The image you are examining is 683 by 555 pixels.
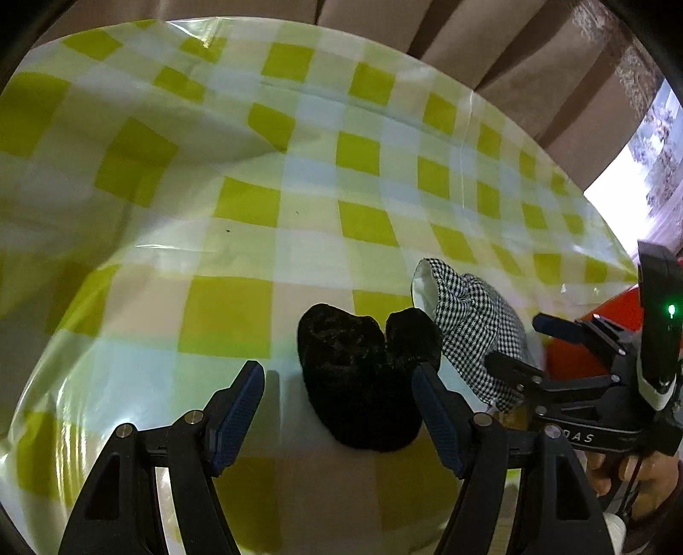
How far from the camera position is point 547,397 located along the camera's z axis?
4.04 inches

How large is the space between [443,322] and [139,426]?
18.7 centimetres

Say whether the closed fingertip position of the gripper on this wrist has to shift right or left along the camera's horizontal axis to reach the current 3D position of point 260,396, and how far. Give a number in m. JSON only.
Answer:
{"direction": "left", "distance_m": 0.034}

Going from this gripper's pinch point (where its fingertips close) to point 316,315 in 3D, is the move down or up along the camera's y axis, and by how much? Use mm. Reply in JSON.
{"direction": "up", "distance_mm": 23}

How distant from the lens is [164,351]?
12.3 cm

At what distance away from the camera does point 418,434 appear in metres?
0.142

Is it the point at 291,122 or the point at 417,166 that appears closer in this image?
the point at 291,122

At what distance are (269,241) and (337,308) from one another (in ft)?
0.252

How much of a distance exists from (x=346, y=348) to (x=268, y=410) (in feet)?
0.176

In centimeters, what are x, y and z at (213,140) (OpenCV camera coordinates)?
(-10.7, -13.3, 18.1)

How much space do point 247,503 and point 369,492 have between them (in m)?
0.066

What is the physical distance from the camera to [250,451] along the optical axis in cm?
11.1

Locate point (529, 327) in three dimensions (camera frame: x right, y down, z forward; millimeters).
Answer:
(217, 37, 239)

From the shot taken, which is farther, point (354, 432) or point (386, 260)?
point (386, 260)

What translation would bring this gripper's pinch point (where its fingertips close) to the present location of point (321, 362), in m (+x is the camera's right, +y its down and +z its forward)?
(-0.008, 0.000, 0.000)

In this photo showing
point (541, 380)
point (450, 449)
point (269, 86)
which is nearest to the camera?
point (450, 449)

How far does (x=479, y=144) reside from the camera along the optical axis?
0.326 m

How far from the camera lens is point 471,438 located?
0.218 feet

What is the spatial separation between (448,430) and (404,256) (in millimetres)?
180

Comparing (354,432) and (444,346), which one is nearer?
(354,432)

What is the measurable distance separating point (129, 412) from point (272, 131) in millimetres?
277

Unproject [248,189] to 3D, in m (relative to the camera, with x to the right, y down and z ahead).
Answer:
(-0.079, -0.094, 0.213)

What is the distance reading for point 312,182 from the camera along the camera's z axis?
0.249m

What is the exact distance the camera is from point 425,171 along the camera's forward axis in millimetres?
313

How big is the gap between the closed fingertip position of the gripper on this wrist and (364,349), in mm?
17

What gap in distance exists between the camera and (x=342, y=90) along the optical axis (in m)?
0.256

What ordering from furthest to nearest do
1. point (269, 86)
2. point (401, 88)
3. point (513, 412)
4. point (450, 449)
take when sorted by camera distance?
point (401, 88) > point (269, 86) > point (513, 412) > point (450, 449)
